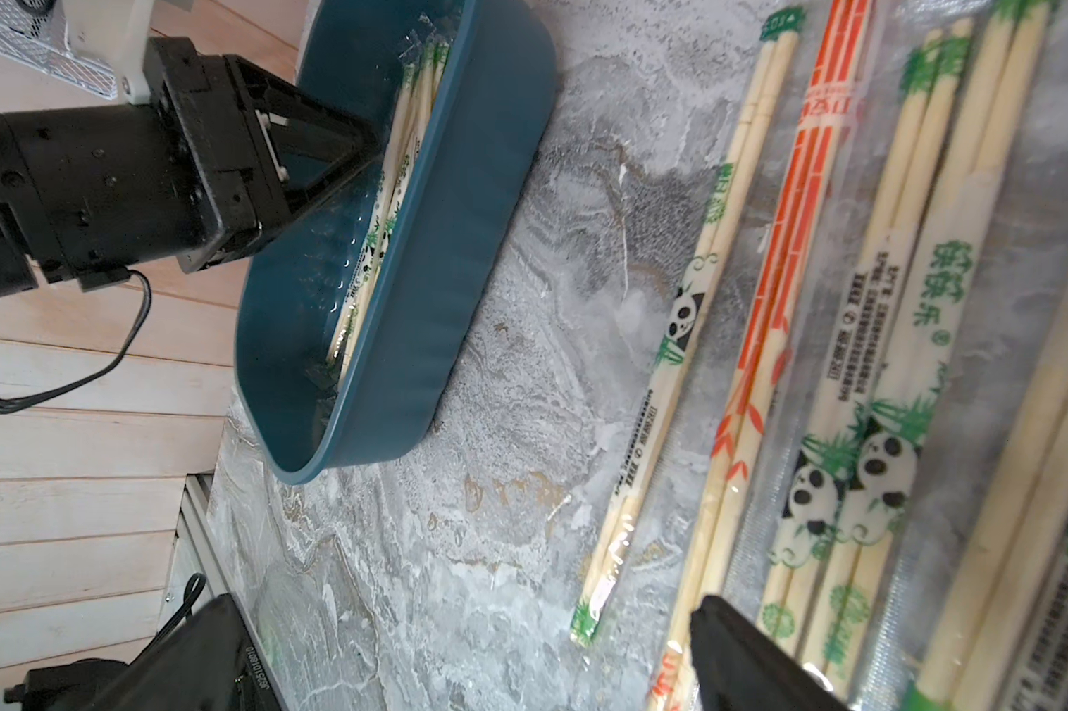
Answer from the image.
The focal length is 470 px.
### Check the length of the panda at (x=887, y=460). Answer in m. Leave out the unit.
0.026

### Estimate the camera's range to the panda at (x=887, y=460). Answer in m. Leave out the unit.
0.115

